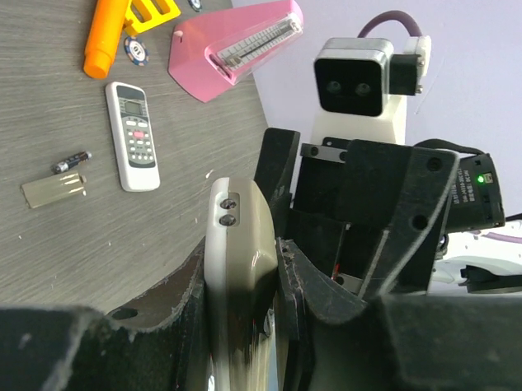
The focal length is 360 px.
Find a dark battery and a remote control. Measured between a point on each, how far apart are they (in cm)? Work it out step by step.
Dark battery: pixel (71, 160), depth ≈ 36.5 cm
Remote control: pixel (236, 238), depth ≈ 10.4 cm
Offset in the image plane ≈ 19.1 cm
Depth offset = 36.5 − 10.4 = 26.1 cm
Total distance = √(offset in the image plane² + depth offset²) = √(19.1² + 26.1²) = 32.3 cm
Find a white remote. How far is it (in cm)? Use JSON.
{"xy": [132, 135], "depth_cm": 43.2}
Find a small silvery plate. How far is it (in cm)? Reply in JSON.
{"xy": [54, 190], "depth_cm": 34.9}
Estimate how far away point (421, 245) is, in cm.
19.0
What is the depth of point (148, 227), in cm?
45.3
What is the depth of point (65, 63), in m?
0.39
